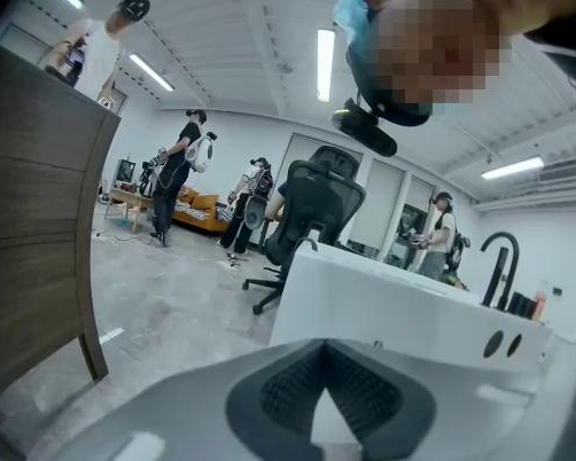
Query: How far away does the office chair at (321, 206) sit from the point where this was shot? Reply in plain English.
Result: The office chair at (321, 206) has a depth from the camera of 1.06 m.
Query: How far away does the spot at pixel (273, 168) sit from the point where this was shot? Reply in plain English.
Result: The spot at pixel (273, 168) has a depth from the camera of 3.54 m.
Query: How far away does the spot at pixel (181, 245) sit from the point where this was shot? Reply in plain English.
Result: The spot at pixel (181, 245) has a depth from the camera of 2.08 m.
